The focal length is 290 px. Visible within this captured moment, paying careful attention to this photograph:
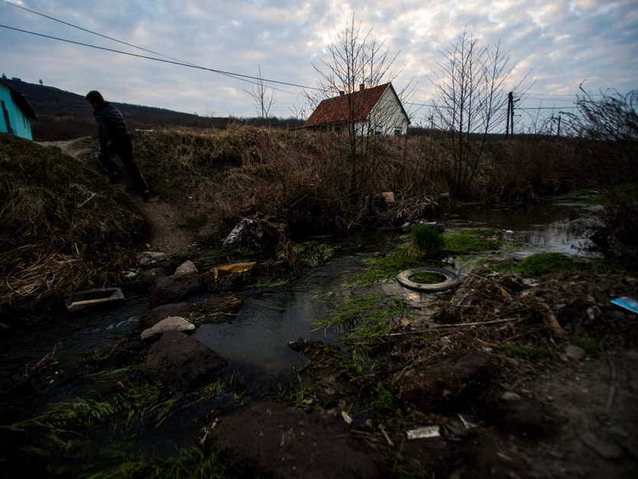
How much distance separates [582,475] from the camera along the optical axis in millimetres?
1379

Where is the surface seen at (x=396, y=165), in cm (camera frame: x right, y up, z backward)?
(293, 282, -1125)

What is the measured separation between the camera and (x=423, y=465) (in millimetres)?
1640

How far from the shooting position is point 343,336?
3188mm

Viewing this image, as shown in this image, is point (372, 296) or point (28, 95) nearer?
point (372, 296)

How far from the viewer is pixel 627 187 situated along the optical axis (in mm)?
3788

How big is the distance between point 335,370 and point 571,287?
244 cm

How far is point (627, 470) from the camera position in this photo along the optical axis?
4.44ft

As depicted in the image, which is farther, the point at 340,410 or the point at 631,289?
the point at 631,289

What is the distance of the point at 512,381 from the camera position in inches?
82.0

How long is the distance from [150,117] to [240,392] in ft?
181

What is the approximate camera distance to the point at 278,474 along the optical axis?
1559mm

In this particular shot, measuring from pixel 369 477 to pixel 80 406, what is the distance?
2.31m

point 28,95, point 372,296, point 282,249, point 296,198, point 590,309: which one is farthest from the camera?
point 28,95

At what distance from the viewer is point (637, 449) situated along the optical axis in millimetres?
1436

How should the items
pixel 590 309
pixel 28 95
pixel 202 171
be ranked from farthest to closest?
pixel 28 95 > pixel 202 171 > pixel 590 309

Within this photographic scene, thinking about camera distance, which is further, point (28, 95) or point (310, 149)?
point (28, 95)

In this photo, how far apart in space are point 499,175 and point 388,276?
10.2 meters

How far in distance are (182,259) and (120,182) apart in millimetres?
3837

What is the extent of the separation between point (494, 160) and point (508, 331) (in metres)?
14.3

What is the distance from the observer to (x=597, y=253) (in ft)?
15.3

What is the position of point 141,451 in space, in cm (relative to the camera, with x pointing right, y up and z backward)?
(-119, -142, -192)

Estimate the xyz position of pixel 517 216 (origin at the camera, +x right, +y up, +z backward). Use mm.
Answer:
(6002, 692, -9125)
